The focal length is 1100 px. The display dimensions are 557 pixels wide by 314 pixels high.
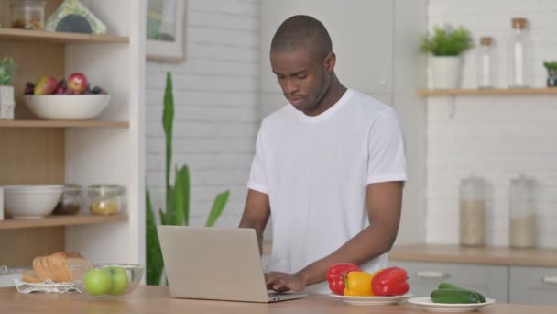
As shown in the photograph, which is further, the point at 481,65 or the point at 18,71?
the point at 481,65

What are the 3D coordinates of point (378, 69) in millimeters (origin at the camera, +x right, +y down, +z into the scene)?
(504, -440, 5523)

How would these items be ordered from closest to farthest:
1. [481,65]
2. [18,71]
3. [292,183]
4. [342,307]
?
1. [342,307]
2. [292,183]
3. [18,71]
4. [481,65]

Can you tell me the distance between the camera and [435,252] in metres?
5.20

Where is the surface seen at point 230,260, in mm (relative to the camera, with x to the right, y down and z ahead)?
(-124, 267, 2842)

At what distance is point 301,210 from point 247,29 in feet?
8.42

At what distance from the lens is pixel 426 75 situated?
19.0 ft

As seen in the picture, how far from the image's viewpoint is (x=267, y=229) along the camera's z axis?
19.3 ft

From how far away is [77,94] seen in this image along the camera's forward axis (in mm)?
4566

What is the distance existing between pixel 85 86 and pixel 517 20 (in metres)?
2.21

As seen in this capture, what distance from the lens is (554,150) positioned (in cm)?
548

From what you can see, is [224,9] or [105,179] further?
[224,9]

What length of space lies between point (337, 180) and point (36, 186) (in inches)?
64.4

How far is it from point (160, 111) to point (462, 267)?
64.0 inches

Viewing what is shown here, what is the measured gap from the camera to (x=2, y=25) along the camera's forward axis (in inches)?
182

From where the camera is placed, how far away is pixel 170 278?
2.97 metres

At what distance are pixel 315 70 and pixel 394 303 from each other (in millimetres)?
781

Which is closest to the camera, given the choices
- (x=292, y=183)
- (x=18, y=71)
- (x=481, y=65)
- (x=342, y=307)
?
(x=342, y=307)

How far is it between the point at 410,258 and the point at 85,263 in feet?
7.50

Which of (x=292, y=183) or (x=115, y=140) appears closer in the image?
(x=292, y=183)

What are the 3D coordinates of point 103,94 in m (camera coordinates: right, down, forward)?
(-0.75, -0.27, 4.67)

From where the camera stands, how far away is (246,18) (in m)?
5.80

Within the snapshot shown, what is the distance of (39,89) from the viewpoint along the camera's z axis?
179 inches
